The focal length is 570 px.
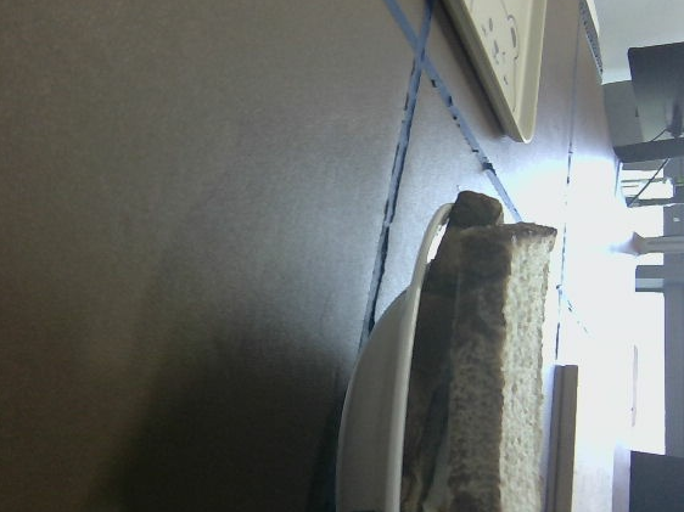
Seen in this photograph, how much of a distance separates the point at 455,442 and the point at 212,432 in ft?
0.23

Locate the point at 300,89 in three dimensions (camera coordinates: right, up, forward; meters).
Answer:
(-0.016, 0.062, 0.210)

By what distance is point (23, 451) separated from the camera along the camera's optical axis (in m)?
0.12

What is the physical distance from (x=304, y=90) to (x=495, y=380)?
0.13 m

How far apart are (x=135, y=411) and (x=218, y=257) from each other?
0.05 m

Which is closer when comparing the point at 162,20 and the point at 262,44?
the point at 162,20

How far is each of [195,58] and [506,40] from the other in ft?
1.12

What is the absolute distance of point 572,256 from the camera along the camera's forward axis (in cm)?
66.5

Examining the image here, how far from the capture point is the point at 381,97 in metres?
0.27

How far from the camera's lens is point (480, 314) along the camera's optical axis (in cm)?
15.9

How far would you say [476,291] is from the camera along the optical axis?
0.16m

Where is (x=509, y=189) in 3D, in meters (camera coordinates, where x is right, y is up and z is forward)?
(0.133, 0.053, 0.447)

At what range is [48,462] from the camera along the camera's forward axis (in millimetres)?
127

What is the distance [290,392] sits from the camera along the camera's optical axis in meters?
0.20

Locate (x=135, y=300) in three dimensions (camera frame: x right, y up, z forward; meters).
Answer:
(-0.054, -0.012, 0.148)

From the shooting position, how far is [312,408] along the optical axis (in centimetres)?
21.4

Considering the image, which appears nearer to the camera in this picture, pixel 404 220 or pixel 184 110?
pixel 184 110

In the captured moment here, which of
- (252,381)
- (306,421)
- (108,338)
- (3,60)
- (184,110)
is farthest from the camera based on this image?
(306,421)

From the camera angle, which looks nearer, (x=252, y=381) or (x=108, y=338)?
(x=108, y=338)

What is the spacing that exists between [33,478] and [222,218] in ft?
0.28

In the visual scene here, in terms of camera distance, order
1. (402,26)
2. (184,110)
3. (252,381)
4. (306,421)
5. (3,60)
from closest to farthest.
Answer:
(3,60) → (184,110) → (252,381) → (306,421) → (402,26)

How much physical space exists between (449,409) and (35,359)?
10.3 centimetres

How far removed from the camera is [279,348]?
19.7 centimetres
